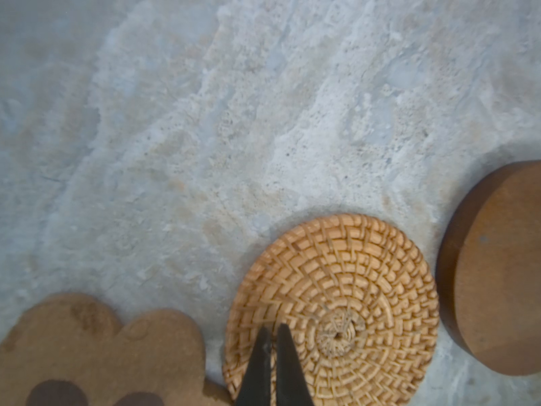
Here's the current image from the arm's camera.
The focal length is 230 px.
What is the distance between the camera and the spot at (485, 258)?
About 10.9 cm.
What is the distance between the camera and the spot at (484, 265)?
About 10.9 cm.
What is the distance between the camera and the spot at (318, 132)?
About 10.0 cm.
